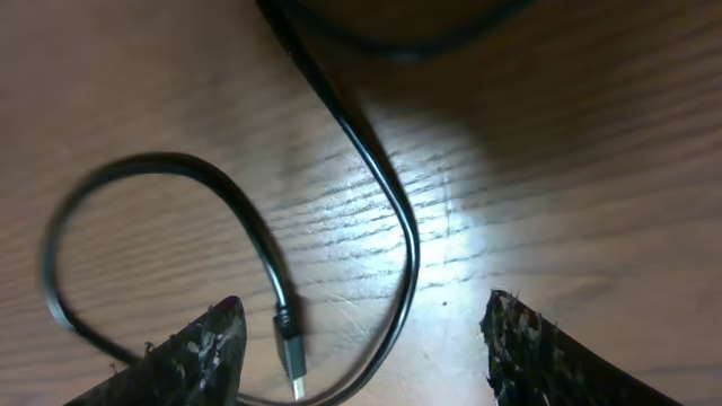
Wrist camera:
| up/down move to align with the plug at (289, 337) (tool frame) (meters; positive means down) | 0.037 |
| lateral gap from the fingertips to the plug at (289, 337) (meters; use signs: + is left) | 0.027 |
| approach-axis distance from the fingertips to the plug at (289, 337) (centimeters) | 3.7 |
